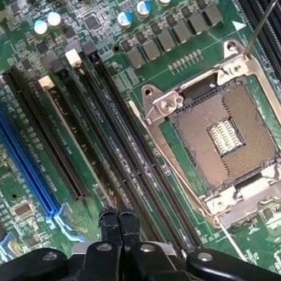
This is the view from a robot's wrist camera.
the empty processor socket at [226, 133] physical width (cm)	5
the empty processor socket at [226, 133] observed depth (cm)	21
